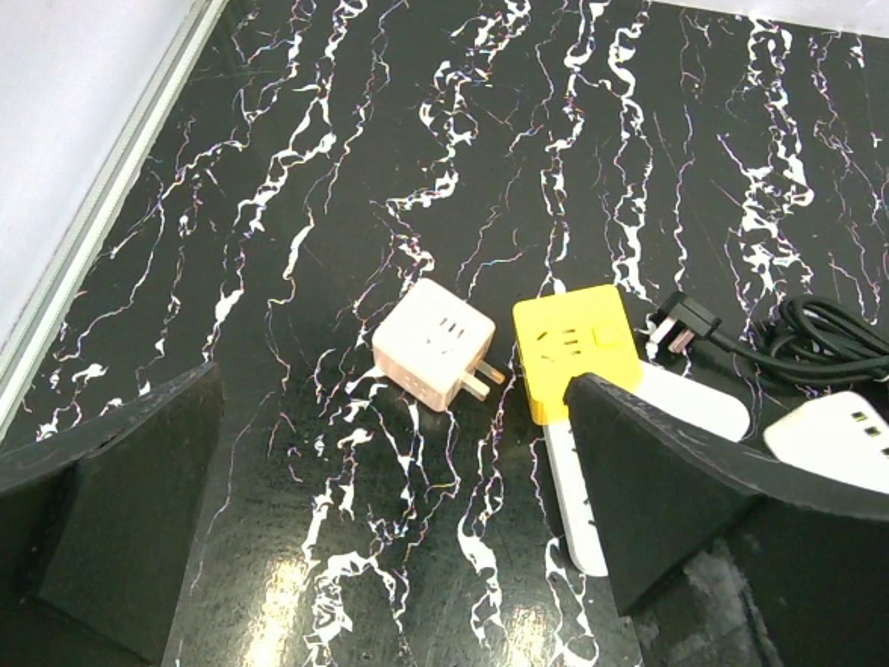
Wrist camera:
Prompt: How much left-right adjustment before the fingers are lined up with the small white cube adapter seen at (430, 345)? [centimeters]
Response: right 1.5 centimeters

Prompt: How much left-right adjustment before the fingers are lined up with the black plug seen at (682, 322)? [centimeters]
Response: right 18.6 centimeters

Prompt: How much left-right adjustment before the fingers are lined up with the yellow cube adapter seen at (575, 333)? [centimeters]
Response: right 9.1 centimeters

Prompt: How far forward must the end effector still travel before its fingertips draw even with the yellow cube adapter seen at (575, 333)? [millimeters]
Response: 114 millimeters

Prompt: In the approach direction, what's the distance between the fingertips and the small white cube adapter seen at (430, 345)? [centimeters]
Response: 13.1 centimeters

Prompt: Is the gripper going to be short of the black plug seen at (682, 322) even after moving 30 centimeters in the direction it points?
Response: nope

